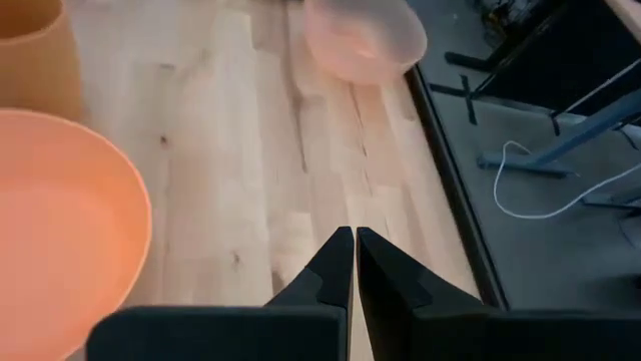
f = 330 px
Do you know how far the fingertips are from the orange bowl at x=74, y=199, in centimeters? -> 24.7 cm
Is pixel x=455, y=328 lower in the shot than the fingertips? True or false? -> true
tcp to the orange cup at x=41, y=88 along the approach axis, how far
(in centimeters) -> 14.1 cm
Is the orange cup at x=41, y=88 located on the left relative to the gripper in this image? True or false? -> true
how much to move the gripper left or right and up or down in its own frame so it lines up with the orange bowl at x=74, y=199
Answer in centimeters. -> 20.4 cm left / 4.3 cm down
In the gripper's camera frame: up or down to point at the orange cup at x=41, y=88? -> up
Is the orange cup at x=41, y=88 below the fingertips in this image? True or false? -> false
